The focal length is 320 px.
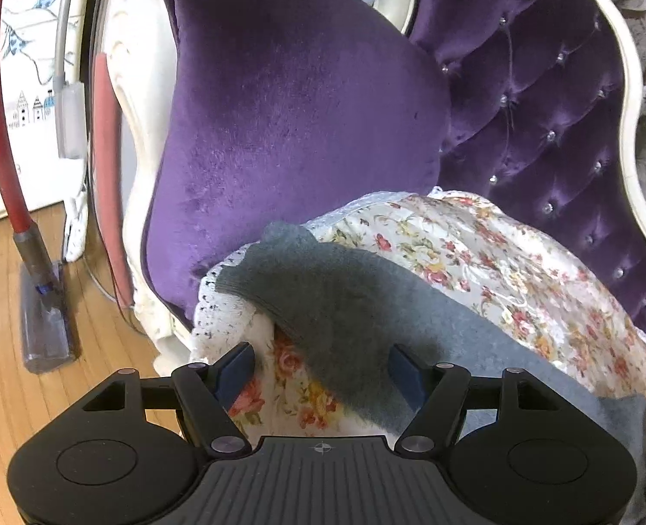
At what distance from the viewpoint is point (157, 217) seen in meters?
0.19

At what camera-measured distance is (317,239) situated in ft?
0.69

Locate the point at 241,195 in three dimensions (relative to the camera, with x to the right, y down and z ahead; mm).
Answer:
(-49, -41, 186)

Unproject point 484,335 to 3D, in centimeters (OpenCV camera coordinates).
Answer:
(11.1, 4.9, 19.7)

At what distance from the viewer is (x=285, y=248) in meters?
0.19

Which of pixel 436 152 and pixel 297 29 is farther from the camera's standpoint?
pixel 436 152

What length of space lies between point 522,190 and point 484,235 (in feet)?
0.53

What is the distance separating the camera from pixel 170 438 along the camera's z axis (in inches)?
2.27

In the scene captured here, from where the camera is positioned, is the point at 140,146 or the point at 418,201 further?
the point at 418,201

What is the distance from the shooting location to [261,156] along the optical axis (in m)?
0.18

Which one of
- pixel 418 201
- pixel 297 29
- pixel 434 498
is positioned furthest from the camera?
pixel 418 201

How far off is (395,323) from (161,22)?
21.3 cm

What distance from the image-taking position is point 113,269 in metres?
0.43

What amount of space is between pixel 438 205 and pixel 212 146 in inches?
9.97

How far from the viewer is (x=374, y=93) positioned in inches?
9.13

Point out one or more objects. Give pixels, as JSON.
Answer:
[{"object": "wooden floor", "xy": [32, 402]}, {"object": "red-handled vacuum cleaner", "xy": [27, 229]}]

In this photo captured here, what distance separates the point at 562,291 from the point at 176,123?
0.43m

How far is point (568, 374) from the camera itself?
20.8cm
